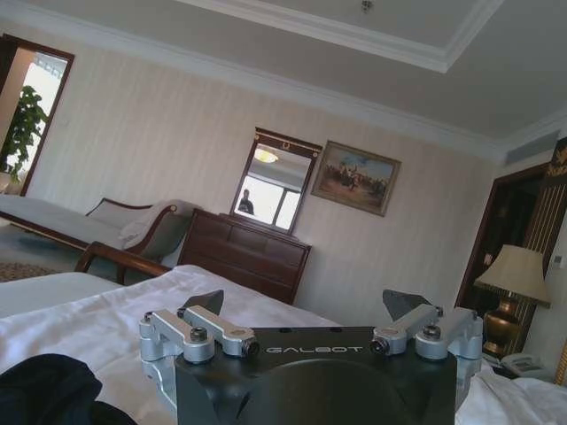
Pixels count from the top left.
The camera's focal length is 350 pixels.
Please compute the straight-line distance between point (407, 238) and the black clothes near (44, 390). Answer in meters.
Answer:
Approximately 3.52 m.
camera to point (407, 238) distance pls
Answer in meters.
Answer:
Approximately 3.55 m.
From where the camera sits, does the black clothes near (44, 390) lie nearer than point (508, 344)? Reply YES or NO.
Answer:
YES.
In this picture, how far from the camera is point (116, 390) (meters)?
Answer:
Approximately 0.59 m.
